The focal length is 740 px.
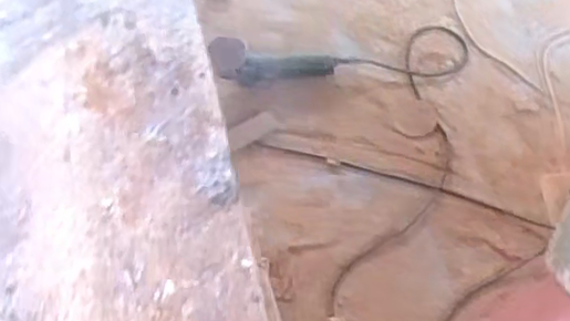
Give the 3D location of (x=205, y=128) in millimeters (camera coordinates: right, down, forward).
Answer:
(-79, -31, 738)

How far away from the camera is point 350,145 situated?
5.104ft

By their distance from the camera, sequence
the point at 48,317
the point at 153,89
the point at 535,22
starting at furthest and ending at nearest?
the point at 535,22 → the point at 153,89 → the point at 48,317

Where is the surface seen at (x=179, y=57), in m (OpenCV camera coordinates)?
(-0.111, -0.110, 0.790)

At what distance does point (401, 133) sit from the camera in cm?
157.7

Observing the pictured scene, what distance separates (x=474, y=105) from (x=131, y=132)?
1.023 meters

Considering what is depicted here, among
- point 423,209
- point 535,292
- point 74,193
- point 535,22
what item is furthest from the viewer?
point 535,22

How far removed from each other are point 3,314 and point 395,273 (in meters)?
0.918

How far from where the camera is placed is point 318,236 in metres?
1.450

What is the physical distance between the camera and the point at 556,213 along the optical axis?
4.771ft

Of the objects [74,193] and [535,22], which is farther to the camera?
[535,22]

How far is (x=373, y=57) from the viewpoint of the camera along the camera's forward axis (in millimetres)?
1661

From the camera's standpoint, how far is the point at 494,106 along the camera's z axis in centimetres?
158.4

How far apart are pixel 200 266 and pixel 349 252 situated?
834 mm

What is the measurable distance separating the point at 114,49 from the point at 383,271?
2.619 ft

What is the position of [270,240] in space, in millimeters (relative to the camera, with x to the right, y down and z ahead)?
(-27, 154, 1425)

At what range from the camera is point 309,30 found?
1.684 metres

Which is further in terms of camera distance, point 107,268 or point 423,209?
point 423,209

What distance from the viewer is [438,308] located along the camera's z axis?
53.80 inches

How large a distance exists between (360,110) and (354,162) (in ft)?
0.448

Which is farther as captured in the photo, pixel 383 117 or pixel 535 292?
pixel 383 117

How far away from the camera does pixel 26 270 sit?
64.6 cm

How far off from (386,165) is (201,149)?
2.826 ft
